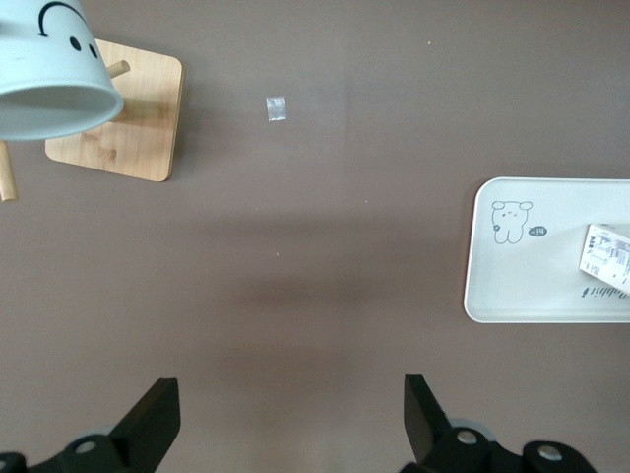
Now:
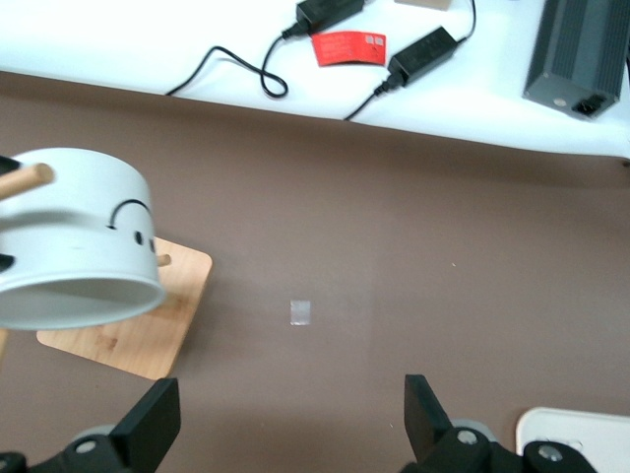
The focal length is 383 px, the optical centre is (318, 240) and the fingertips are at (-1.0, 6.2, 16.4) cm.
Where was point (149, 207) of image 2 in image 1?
[78, 9]
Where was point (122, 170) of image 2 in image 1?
out of view
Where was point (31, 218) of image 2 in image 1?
out of view
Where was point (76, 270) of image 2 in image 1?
[26, 80]
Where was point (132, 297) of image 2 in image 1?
[95, 104]
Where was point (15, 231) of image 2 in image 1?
out of view
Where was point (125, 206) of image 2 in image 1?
[49, 10]
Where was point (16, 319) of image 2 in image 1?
[3, 130]
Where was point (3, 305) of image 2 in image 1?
out of view
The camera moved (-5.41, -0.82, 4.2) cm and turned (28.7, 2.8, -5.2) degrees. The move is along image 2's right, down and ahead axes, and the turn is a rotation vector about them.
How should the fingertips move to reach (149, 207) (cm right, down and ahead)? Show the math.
In image 1: (78, 9)
Lens distortion: small
With the camera's turn undone = (78, 9) rotated by (-28.7, -2.8, 5.2) degrees = (103, 203)
Parallax in x = 103 − 149 = -46 px
Pixels from centre = 103 − 318 = -215 px
Depth = (focal length × move right − pixels from centre × move ahead) / parallax = (383 × (-5.41) − (-215) × 4.2) / (-46) = (-2072.03 − (-903)) / (-46) = -1169.03 / (-46) = 25.4 cm
Right of the camera = (x − centre x) × depth / focal length = (149 − 318) × 25.4 / 383 = -11.2 cm
Down from the camera = (y − centre y) × depth / focal length = (207 − 240) × 25.4 / 383 = -2.2 cm
Offset = (right, down, depth) − fingertips = (-11.2, -2.2, 25.4) − (-1.0, 6.2, 16.4) = (-10.2, -8.4, 9.0) cm
Between the fingers? no
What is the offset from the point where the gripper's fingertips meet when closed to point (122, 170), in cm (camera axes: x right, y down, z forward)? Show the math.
In image 1: out of view, so can't triangulate
Estimated depth ≈ 23.5 cm
Right of the camera = (x − centre x) × depth / focal length = (122 − 318) × 23.5 / 383 = -12.0 cm
Down from the camera = (y − centre y) × depth / focal length = (170 − 240) × 23.5 / 383 = -4.3 cm
Offset = (right, down, depth) − fingertips = (-12.0, -4.3, 23.5) − (-1.0, 6.2, 16.4) = (-11.0, -10.5, 7.1) cm
Between the fingers? no
